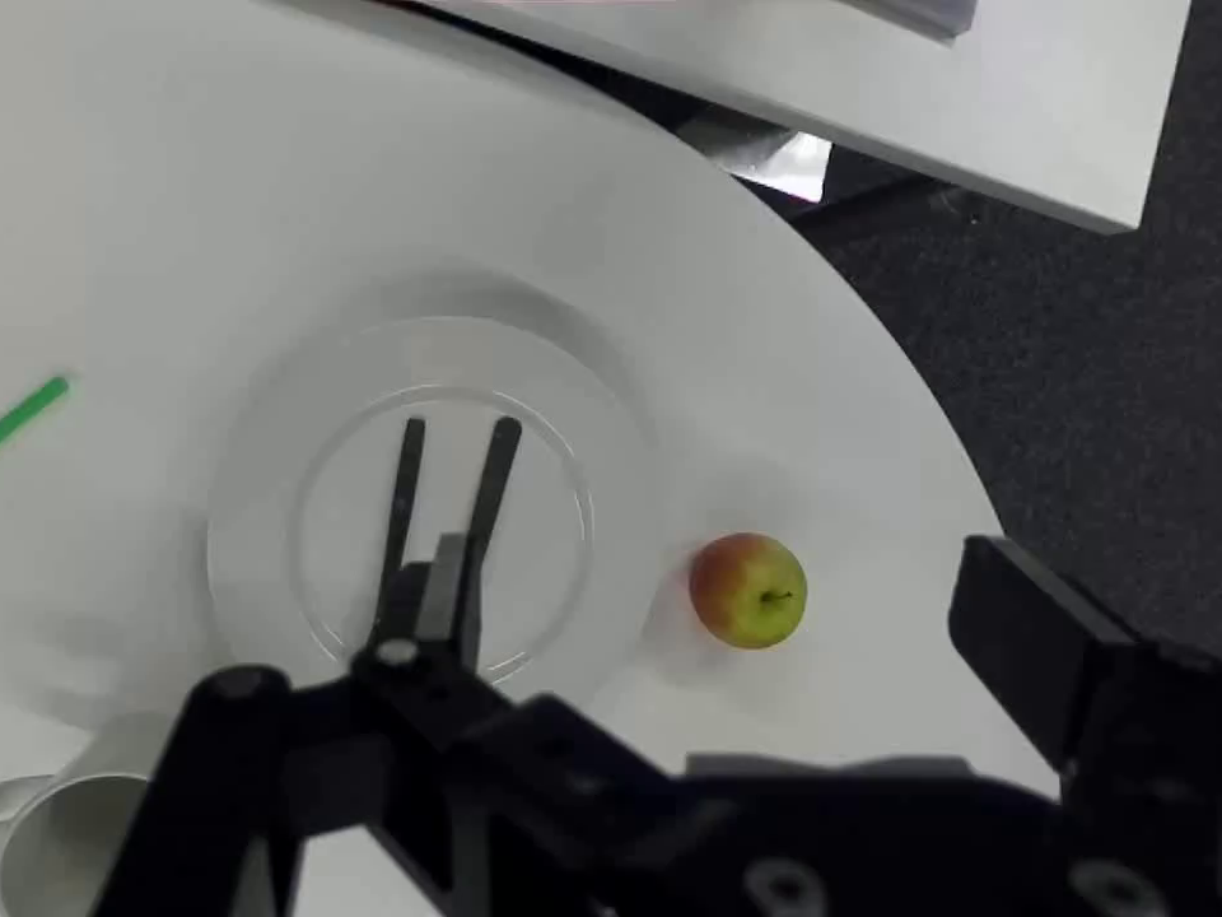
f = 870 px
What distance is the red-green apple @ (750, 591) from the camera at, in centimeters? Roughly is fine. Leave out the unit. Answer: 50
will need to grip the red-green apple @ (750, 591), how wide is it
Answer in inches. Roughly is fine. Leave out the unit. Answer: 3
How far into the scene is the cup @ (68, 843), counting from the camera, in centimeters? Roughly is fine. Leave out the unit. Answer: 41
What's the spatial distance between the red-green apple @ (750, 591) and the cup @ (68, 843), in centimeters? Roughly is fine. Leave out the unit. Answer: 37
